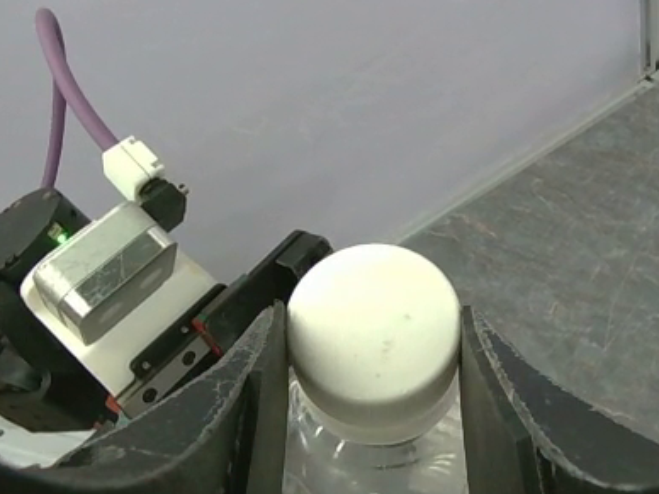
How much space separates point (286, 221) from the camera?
2.730ft

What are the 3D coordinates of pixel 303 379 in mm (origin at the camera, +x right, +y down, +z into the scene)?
(-5, 27, 139)

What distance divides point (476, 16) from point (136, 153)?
630 mm

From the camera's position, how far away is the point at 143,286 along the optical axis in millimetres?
244

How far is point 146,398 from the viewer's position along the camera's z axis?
0.258m

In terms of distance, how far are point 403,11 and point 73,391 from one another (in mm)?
550

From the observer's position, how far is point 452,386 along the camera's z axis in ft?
0.462

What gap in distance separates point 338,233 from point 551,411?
79.4cm

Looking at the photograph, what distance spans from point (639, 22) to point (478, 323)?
0.923 metres

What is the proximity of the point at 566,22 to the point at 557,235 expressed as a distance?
0.295 metres

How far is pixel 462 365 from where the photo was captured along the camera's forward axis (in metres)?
0.127

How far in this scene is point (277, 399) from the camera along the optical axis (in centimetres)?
11.6

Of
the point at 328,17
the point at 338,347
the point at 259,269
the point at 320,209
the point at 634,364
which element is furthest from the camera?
the point at 320,209

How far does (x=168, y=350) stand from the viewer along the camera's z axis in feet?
0.877

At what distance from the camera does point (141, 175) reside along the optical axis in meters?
0.247

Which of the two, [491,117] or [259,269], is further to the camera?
[491,117]

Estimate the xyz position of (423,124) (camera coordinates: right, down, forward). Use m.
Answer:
(0.120, -0.156, 0.836)

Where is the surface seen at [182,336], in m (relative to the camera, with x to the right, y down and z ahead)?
(-0.058, 0.036, 0.271)

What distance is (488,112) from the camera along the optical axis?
2.851 feet

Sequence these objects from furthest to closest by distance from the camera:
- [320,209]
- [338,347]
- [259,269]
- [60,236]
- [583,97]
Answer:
[583,97]
[320,209]
[60,236]
[259,269]
[338,347]

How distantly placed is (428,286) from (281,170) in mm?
656

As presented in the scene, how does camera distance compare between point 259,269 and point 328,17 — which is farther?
point 328,17

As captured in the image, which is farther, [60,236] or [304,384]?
[60,236]
